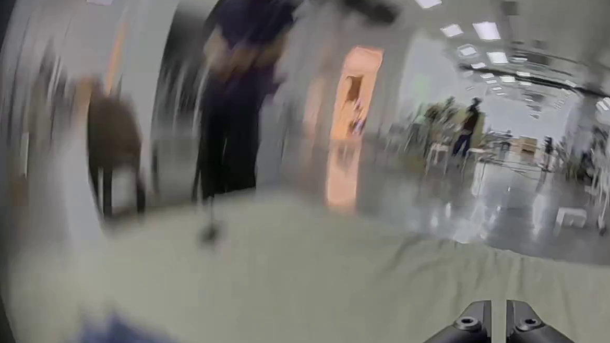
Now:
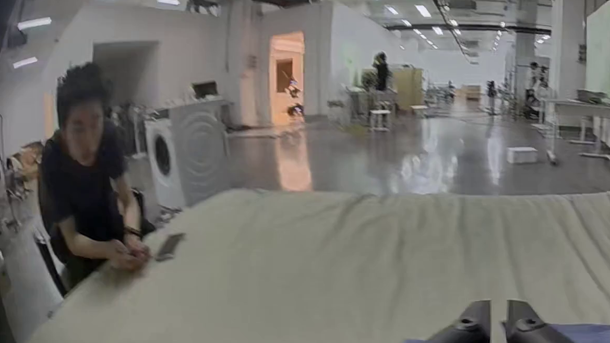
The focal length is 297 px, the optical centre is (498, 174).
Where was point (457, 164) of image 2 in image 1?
[500, 213]
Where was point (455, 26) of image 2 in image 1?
[525, 77]
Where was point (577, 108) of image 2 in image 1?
out of view
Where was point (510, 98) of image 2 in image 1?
[565, 158]
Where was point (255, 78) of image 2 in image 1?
[325, 85]
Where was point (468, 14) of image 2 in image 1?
[540, 68]
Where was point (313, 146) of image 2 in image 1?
[365, 165]
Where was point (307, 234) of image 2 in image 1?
[340, 265]
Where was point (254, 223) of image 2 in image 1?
[288, 236]
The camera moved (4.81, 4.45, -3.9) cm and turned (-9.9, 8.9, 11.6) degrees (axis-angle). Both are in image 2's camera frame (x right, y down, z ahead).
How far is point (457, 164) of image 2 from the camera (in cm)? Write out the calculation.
Match in image 1: (500, 213)
Lens distortion: small
Corrected for the turn = (500, 213) rotated by (9.9, -8.9, -11.6) degrees = (457, 165)
Shift in y = 165 - 164 = 1 px, too small to triangulate
Estimated depth: about 328.4 cm
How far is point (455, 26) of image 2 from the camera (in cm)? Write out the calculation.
Match in image 1: (525, 77)
Lens distortion: too large to triangulate
Estimated depth: about 662.0 cm
